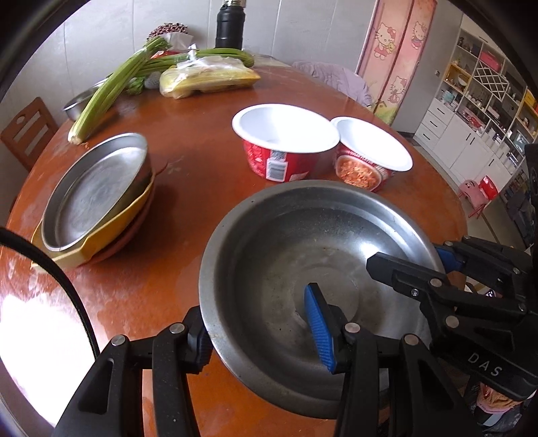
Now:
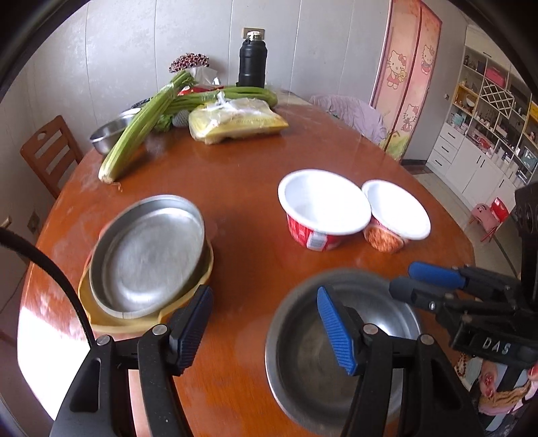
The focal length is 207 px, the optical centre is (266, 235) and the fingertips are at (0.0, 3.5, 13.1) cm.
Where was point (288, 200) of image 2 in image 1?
[244, 127]
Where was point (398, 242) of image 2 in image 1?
[375, 176]
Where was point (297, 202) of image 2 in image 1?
[254, 129]
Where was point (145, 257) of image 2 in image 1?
[95, 196]
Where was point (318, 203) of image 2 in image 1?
[280, 131]
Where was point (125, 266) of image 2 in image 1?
[77, 208]
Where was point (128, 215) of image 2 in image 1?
[84, 162]
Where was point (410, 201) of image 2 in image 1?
[389, 140]
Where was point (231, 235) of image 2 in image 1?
[188, 173]
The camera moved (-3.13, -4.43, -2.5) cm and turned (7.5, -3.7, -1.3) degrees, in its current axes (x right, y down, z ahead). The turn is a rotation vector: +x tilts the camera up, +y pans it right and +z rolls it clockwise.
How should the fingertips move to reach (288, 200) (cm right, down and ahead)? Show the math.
Same point in image 1: (244, 127)
Lens distortion: too large to triangulate
Depth by eye ≈ 23.6 cm
Right of the camera = (x − centre x) × depth / focal length = (288 − 266) × 23.6 / 207 = 2.5 cm
Down from the camera = (y − centre y) × depth / focal length = (200 − 235) × 23.6 / 207 = -4.0 cm
Offset = (right, down, depth) − fingertips = (2.5, -4.0, 23.6) − (0.0, 3.5, 13.1) = (2.5, -7.5, 10.5) cm
Between the fingers? no
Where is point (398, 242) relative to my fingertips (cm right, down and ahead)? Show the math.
Same point in image 1: (375, 176)
Lens distortion: too large to triangulate
Depth by eye ≈ 21.7 cm
Right of the camera ≈ 16.2 cm
Down from the camera ≈ 0.9 cm
Offset = (right, down, depth) − fingertips = (16.2, 0.9, 21.7) − (0.0, 3.5, 13.1) = (16.2, -2.6, 8.6) cm
Between the fingers? no
